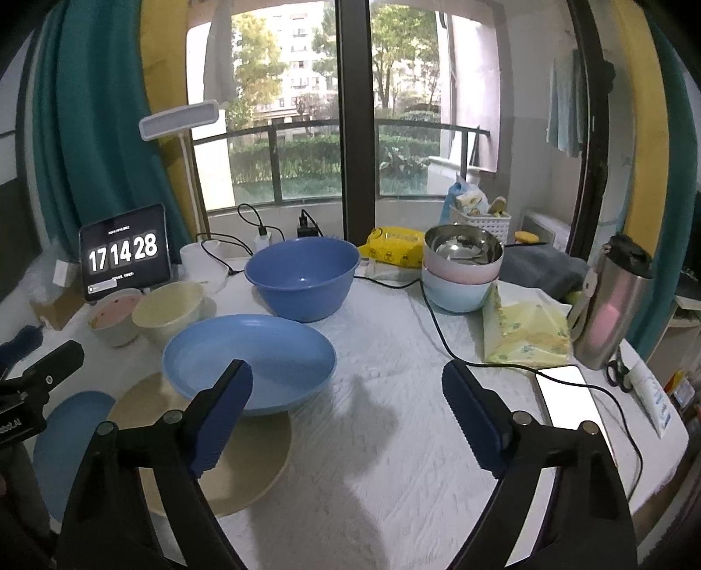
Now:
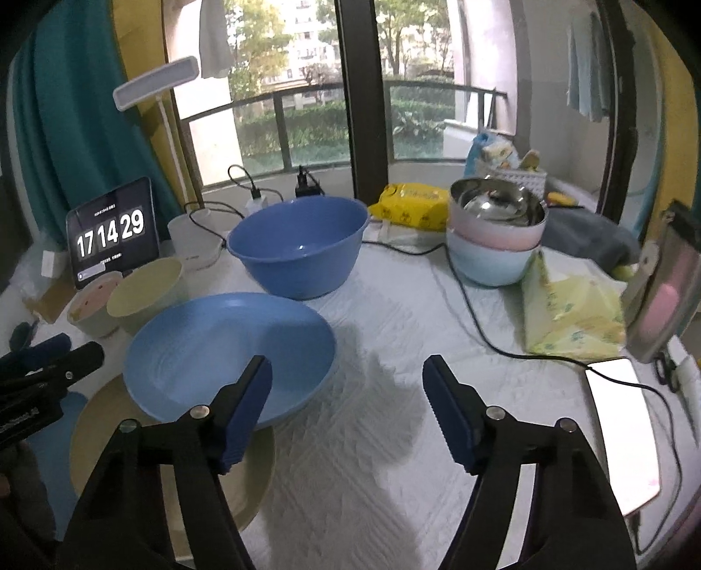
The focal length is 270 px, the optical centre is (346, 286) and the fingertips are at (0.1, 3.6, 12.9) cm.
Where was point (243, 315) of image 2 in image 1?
[260, 333]
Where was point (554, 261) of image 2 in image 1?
[506, 291]
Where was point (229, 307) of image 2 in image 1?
[248, 326]
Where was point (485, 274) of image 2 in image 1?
[452, 303]
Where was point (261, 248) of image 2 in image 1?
[272, 278]
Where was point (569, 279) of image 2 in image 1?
[518, 304]
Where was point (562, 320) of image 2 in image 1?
[510, 336]
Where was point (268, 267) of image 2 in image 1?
[278, 294]
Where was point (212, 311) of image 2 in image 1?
[233, 328]
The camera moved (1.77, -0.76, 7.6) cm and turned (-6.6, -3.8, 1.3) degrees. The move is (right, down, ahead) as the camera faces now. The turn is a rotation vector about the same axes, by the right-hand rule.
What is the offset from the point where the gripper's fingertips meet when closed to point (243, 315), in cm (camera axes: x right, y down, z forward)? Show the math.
Match in image 1: (260, 333)
Lens distortion: small
Without the rotation = (260, 333) rotated by (6.6, 3.8, -1.3) degrees = (281, 303)
Disparity in x = 281 - 243 = 38 px
Pixels from centre = 281 - 346 = -65 px
Depth = (focal length × move right - pixels from centre × move ahead) / disparity = (270 × 1.77 - (-65) × 7.6) / 38 = (477.9 - (-494)) / 38 = 971.9 / 38 = 25.6 cm
Right of the camera ≈ -10.3 cm
Down from the camera ≈ 3.0 cm
From the fingertips = (right, down, depth) - fingertips = (-10.3, 3.0, 25.6) - (0.1, 3.6, 12.9) = (-10.4, -0.6, 12.7) cm
If I closed now, would that point be between the fingertips? no
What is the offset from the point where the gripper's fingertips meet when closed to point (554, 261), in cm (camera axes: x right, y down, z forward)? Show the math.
Match in image 1: (506, 291)
Lens distortion: too large to triangulate
Depth by eye ≈ 20.4 cm
Right of the camera ≈ 20.1 cm
Down from the camera ≈ -2.4 cm
From the fingertips = (right, down, depth) - fingertips = (20.1, -2.4, 20.4) - (0.1, 3.6, 12.9) = (20.0, -6.0, 7.5) cm
If I closed now, would that point be between the fingertips? no
